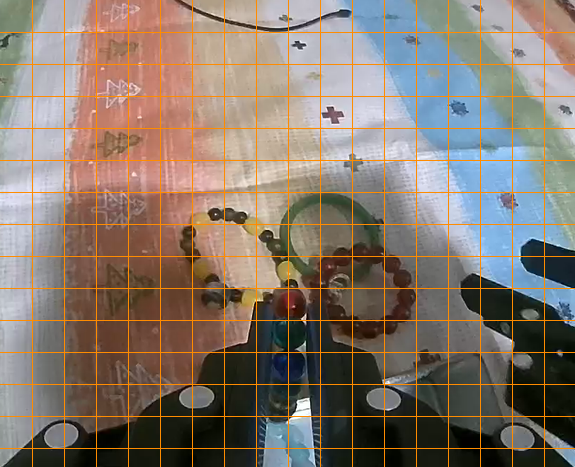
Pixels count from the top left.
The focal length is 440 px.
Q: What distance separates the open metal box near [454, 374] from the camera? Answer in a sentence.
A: The depth is 8.7 inches.
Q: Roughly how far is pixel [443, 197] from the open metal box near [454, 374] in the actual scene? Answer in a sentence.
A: The distance is about 6.8 inches.
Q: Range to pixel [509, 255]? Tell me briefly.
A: 13.1 inches.
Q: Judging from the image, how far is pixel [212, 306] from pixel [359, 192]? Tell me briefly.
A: 5.8 inches
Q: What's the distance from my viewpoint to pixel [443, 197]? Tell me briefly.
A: Approximately 13.7 inches.
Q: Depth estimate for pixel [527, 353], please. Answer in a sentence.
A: Pixel [527, 353] sits about 5.0 inches away.
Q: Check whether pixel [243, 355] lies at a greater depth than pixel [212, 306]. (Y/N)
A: N
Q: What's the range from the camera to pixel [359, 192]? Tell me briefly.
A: 13.5 inches, roughly.
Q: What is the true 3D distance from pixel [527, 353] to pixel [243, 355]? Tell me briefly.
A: 3.8 inches
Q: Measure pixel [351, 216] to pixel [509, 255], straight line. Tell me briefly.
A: Looks like 5.5 inches.
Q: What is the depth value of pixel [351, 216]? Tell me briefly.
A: 13.0 inches.
